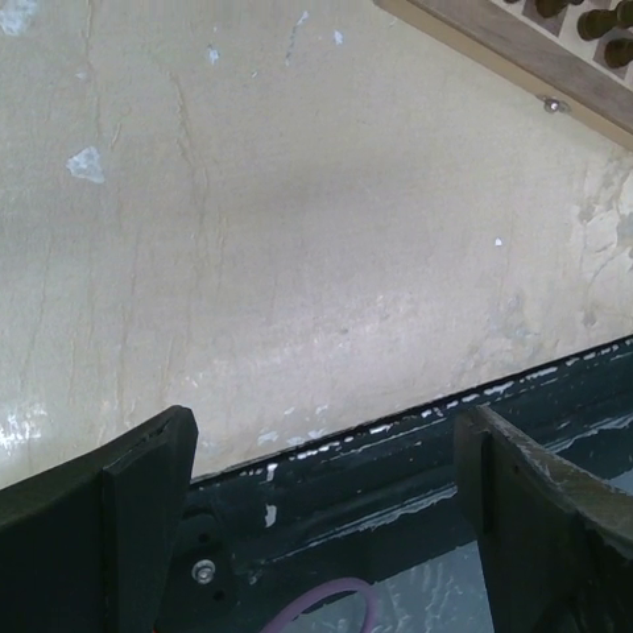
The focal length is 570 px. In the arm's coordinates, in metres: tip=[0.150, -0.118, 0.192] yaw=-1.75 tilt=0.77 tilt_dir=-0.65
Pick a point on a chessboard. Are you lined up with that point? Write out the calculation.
Chessboard: pixel (529, 46)
Spot straight below the gripper: (210, 315)
Gap right in the image ≈ 0.189 m
Gap up in the image ≈ 0.157 m
Image right, in the arm's axes = (cos(yaw), sin(yaw)) = (cos(-1.75), sin(-1.75)) = (-0.178, -0.984)
Image up, in the arm's axes = (-sin(yaw), cos(yaw)) = (0.984, -0.178)
Move = gap right * image right + gap up * image up = 0.189 * (-0.178, -0.984) + 0.157 * (0.984, -0.178) = (0.121, -0.214) m
New position = tip + move = (0.150, -0.118) + (0.121, -0.214) = (0.271, -0.332) m
Length of the move = sqrt(0.121^2 + (-0.214)^2) = 0.246 m
Lined up (within 0.02 m)? 0.246 >= 0.02, so no
